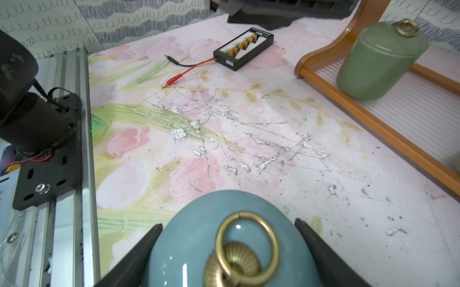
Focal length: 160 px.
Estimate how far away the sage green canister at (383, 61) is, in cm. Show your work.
True size ≈ 7.6 cm
Endpoints: (357, 37), (401, 77)
Apparent size = sqrt((401 - 357)^2 + (77 - 37)^2) = 59 px
Distance from the camera = focal length * true size / apparent size = 160 * 7.6 / 59 = 20.6 cm
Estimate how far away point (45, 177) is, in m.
0.210
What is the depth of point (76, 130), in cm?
25.5
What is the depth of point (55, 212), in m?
0.197
